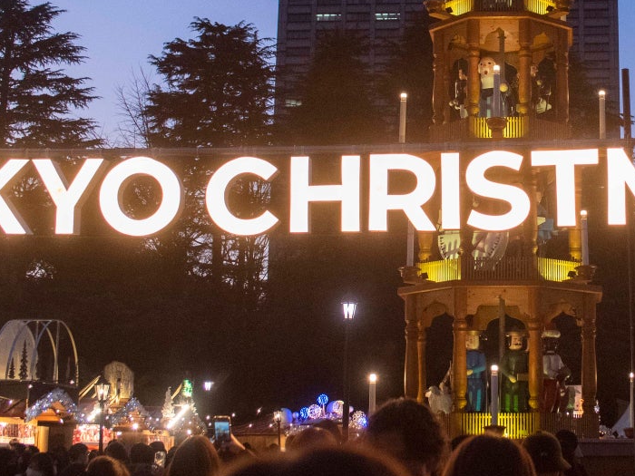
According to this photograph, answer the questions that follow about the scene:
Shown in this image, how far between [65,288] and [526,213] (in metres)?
34.7

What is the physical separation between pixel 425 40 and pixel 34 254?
57.0 feet

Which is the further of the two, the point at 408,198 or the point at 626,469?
the point at 626,469

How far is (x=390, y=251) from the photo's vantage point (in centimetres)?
4639

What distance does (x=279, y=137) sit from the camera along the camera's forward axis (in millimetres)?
52403

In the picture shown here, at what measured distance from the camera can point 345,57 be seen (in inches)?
2127

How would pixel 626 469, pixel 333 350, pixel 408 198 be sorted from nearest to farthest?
pixel 408 198 → pixel 626 469 → pixel 333 350

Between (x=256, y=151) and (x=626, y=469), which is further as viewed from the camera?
(x=626, y=469)

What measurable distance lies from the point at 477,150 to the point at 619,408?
29.9 meters

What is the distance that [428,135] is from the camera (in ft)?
86.3

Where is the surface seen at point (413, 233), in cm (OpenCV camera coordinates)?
(163, -7, 2174)

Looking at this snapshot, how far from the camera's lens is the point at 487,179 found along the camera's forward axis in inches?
555

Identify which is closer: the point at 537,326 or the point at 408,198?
the point at 408,198

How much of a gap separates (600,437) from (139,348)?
89.9 ft

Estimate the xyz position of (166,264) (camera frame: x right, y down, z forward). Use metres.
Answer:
(-5.50, 0.91, 49.06)

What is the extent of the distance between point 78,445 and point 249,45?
3382 cm

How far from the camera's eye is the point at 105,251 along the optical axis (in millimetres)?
48205

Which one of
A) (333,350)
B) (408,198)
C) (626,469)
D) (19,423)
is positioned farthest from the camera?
(333,350)

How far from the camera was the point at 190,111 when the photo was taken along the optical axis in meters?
52.6

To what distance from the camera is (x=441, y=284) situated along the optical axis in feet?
70.1

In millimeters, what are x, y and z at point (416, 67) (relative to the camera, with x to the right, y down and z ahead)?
(4019, -6977, 51704)

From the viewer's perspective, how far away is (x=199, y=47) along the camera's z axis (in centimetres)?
5340

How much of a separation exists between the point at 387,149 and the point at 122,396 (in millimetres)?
21690
